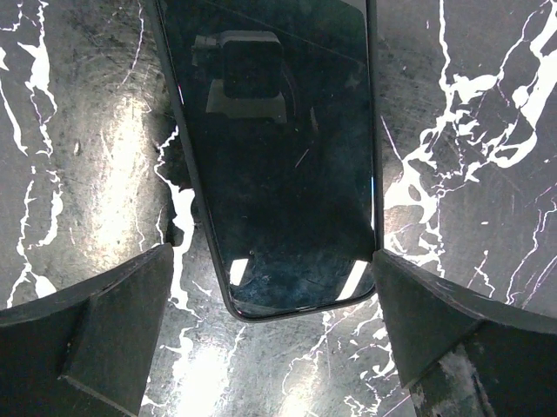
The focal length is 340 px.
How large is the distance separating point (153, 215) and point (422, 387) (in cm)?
11.9

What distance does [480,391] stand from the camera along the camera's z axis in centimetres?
7.4

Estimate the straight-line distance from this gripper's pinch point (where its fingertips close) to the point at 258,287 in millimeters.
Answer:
18

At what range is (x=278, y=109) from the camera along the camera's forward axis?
126 mm

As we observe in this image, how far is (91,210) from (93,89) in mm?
50

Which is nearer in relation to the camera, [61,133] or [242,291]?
[61,133]

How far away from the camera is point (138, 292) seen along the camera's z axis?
110 mm

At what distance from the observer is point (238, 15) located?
0.372ft

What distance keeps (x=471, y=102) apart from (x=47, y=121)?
171mm

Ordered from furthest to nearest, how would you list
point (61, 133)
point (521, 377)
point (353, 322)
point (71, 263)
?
point (353, 322) > point (71, 263) > point (61, 133) > point (521, 377)

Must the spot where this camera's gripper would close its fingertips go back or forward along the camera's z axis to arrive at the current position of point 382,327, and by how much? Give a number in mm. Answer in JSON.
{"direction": "forward", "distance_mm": 36}

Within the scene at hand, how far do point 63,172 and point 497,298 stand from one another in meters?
0.223

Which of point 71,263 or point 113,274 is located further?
point 71,263

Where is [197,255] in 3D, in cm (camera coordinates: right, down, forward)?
(-3.8, 2.0, 15.6)

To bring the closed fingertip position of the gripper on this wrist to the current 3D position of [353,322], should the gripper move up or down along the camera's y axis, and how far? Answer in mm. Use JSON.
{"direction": "down", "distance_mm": 40}

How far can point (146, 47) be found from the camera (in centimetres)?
12.2

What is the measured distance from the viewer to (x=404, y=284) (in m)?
0.116

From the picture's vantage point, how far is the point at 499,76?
140mm

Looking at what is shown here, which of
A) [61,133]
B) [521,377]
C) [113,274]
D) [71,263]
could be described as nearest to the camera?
[521,377]

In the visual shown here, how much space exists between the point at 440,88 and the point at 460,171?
0.040 metres

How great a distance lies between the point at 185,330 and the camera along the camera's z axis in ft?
0.563

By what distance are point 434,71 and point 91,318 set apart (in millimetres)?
147

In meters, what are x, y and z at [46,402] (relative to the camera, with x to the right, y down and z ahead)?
(-0.048, 0.039, 0.069)

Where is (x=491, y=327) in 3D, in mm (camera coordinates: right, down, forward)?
(44, 24, 70)

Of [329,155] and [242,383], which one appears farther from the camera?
[242,383]

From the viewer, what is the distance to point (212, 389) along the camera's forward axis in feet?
0.619

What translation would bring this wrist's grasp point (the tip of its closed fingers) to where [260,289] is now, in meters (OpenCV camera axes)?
(-0.007, 0.017, 0.007)
